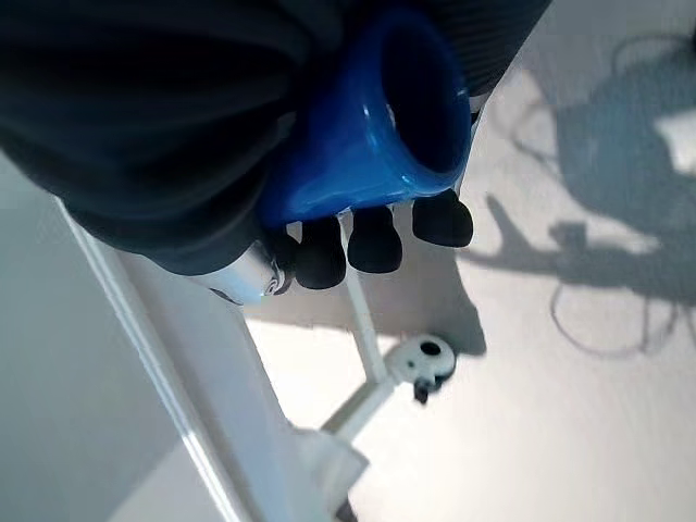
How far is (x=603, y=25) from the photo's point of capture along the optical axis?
0.390 meters

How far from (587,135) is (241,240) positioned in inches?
20.56

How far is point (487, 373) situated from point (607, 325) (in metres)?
0.215

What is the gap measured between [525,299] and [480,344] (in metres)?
0.124

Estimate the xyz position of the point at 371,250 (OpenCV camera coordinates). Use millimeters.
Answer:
(15, -11, 132)

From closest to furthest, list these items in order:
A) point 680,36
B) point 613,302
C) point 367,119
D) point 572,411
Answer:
point 367,119 → point 680,36 → point 613,302 → point 572,411

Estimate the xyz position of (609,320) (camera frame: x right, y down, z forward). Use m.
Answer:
(0.399, 0.061, 0.498)

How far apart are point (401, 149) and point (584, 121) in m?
0.508

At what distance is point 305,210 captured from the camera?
0.093 m

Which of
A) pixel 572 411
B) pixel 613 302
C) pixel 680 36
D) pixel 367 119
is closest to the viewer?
pixel 367 119

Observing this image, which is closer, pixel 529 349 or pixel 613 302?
pixel 613 302

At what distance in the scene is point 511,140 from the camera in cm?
48.8

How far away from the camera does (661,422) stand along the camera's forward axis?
0.501 meters

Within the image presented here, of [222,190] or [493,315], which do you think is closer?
[222,190]

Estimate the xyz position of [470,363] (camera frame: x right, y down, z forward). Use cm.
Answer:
(26.8, 16.5, 66.8)

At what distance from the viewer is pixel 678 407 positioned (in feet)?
1.577

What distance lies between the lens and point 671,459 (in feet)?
1.673

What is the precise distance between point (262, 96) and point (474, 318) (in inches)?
25.17

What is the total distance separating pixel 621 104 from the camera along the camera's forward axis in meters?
0.410

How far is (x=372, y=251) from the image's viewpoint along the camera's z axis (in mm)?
133

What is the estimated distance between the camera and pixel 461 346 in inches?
26.15

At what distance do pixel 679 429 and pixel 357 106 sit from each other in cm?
69.5

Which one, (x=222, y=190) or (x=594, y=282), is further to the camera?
(x=594, y=282)
